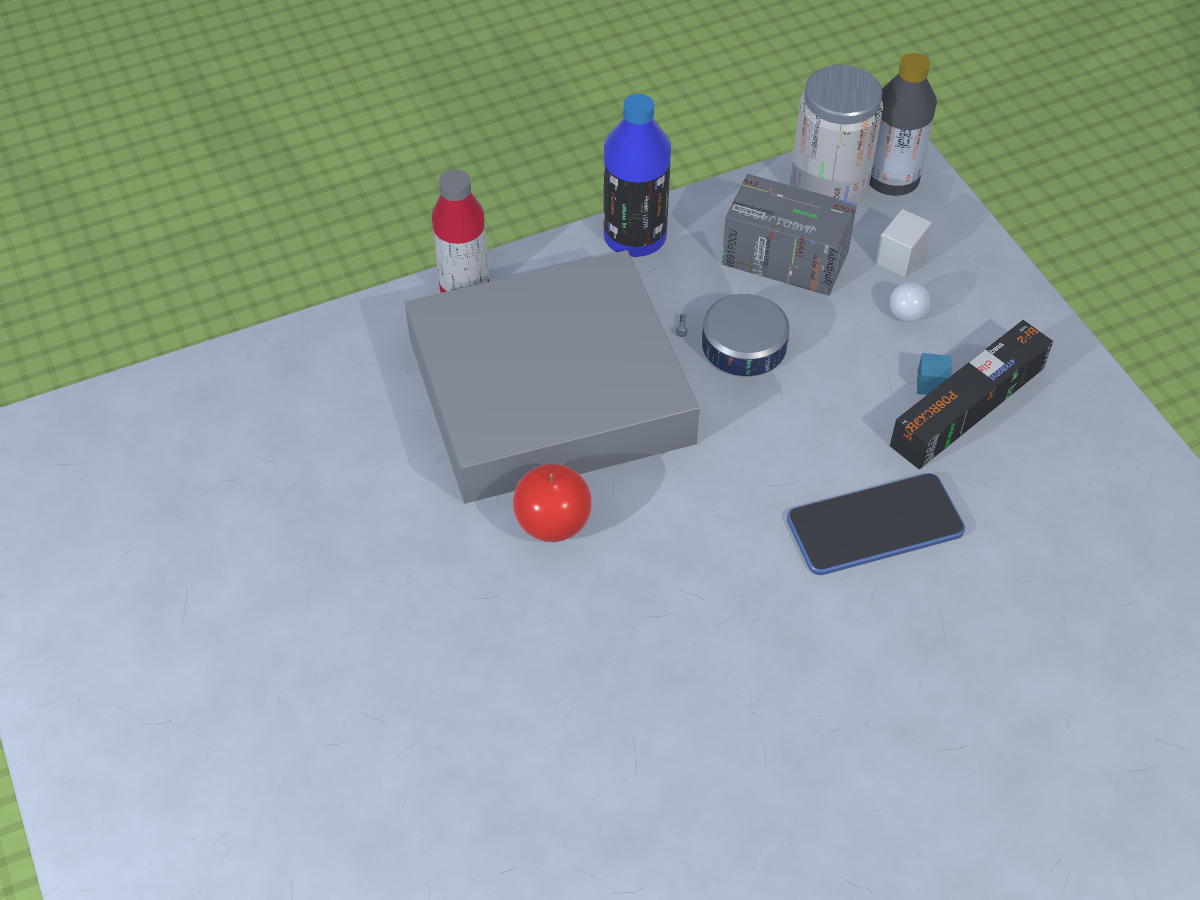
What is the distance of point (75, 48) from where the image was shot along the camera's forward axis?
115.63 inches

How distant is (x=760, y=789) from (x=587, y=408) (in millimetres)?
387

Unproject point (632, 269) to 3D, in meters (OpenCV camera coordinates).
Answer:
(0.032, -0.179, 1.619)

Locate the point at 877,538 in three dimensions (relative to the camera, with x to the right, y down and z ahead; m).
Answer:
(0.252, 0.080, 1.485)

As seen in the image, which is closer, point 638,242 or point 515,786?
point 515,786

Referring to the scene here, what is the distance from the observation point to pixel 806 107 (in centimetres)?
166.9

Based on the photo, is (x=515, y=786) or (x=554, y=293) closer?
(x=515, y=786)

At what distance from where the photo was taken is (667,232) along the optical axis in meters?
1.73

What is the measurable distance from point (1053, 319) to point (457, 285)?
0.60 meters

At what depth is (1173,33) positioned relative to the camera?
2.97 metres

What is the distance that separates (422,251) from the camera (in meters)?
2.64

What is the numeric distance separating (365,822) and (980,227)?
89.9cm

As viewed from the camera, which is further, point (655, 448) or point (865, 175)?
point (865, 175)

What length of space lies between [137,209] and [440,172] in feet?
1.65

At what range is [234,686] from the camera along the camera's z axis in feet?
4.60

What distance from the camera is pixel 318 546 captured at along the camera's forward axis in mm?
1488

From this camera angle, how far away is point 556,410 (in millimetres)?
1512

